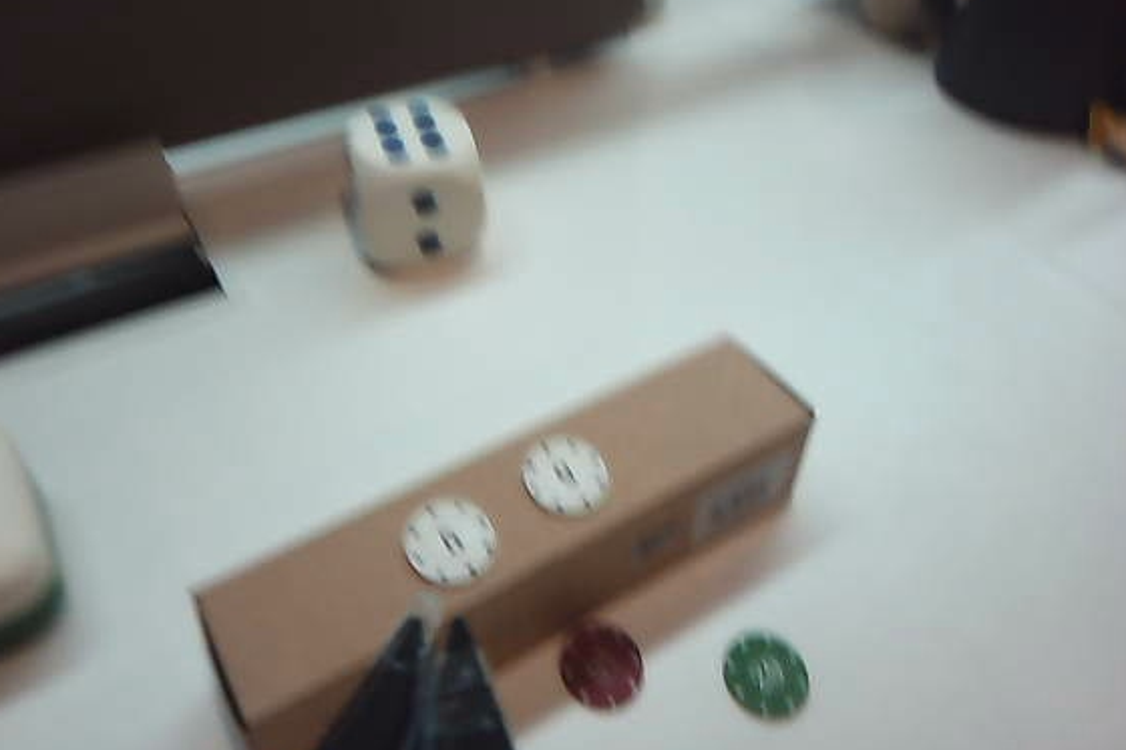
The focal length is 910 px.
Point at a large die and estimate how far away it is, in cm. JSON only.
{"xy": [415, 200], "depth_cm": 57.3}
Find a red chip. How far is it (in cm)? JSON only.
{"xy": [604, 670], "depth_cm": 41.9}
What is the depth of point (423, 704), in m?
0.091
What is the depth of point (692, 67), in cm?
82.1
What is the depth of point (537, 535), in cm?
39.4
